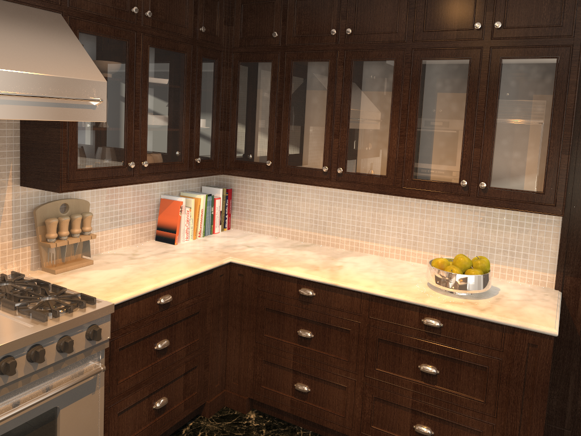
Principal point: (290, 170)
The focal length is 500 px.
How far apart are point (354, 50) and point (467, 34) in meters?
0.60

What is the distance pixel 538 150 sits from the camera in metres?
2.37

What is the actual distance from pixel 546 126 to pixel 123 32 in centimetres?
209

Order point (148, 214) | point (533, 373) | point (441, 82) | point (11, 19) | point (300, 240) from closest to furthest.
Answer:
1. point (11, 19)
2. point (533, 373)
3. point (441, 82)
4. point (148, 214)
5. point (300, 240)

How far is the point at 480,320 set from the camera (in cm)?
226

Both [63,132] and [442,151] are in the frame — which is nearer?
[63,132]

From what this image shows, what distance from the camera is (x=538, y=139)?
2.37m

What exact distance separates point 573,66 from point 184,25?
6.61 feet

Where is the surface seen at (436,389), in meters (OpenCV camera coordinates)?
(0.69, 1.04, 2.38)

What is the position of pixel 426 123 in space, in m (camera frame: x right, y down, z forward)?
(0.72, -0.25, 2.63)

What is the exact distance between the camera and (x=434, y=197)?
8.61ft

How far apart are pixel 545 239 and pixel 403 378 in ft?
3.44

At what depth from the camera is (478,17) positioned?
247 centimetres

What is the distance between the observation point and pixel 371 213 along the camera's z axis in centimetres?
312

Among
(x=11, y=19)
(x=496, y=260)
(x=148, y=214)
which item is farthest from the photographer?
(x=148, y=214)

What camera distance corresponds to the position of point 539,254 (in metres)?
2.67

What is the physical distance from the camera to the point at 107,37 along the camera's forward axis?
2.40 meters

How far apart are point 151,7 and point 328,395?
7.43ft

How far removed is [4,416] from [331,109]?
207 cm

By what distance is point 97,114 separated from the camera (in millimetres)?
2036

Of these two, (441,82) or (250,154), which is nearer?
(441,82)

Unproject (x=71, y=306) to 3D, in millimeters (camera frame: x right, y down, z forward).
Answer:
(-871, 539, 1990)
